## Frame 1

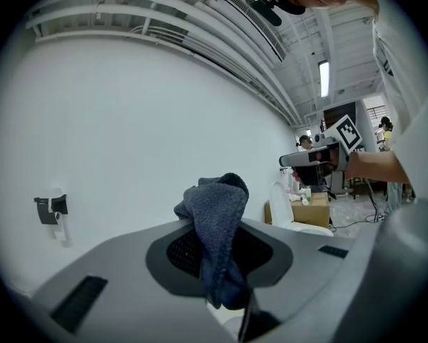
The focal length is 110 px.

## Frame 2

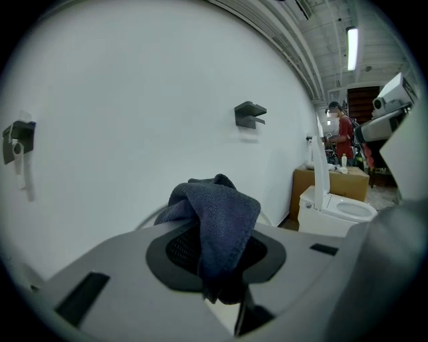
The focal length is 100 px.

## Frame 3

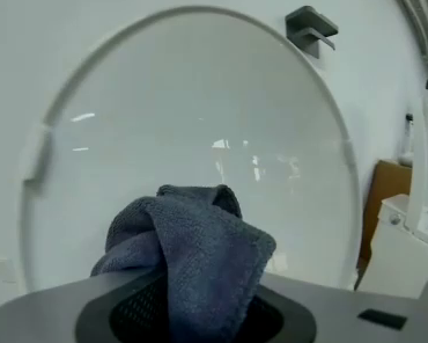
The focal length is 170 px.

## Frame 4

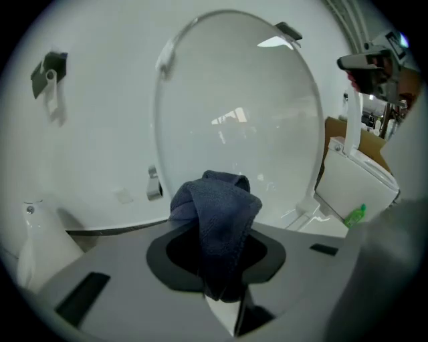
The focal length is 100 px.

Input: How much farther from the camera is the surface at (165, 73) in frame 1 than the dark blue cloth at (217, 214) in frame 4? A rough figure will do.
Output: 60 cm.
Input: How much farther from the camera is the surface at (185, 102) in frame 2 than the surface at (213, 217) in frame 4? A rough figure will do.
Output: 27 cm.
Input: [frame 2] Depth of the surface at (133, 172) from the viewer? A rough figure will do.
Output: 28 cm.
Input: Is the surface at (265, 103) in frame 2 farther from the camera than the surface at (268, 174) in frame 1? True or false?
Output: False.
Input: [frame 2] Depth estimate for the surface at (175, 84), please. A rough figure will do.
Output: 31 cm.
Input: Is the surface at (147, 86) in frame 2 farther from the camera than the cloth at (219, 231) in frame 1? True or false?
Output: True.
